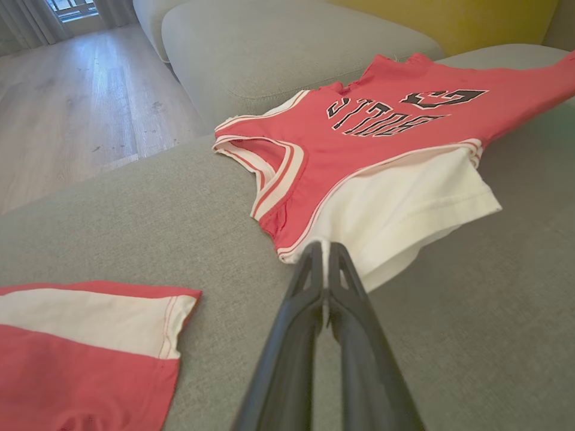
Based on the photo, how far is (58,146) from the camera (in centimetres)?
130.4

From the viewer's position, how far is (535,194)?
0.788 ft

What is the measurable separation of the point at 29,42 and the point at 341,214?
12.345ft

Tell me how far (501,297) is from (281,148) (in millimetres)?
238

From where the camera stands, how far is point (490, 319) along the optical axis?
179 millimetres

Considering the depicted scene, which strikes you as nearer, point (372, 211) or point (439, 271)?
point (372, 211)

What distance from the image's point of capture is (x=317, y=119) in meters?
0.357

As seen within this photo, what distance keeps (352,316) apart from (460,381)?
14.5 cm

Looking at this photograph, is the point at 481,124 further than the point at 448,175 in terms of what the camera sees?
Yes

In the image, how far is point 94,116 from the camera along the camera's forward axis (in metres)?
1.472

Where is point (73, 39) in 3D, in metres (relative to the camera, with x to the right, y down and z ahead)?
(-1.885, -1.559, 2.782)

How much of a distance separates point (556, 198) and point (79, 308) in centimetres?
40.1

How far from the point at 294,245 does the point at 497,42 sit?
820 millimetres

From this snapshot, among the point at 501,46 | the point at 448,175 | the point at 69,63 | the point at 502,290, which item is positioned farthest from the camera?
the point at 69,63

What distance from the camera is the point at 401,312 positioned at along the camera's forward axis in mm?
191

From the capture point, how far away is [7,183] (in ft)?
3.784

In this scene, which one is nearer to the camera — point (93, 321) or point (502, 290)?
point (502, 290)

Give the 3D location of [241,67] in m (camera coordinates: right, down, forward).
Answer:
(-0.095, -0.314, 0.648)

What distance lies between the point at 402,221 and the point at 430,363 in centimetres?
10.3

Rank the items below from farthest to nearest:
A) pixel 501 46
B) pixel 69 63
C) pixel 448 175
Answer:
pixel 69 63, pixel 501 46, pixel 448 175

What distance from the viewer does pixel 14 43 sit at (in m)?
2.714

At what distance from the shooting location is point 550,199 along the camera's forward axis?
0.770 feet

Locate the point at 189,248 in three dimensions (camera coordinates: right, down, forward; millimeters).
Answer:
(-82, 28, 258)
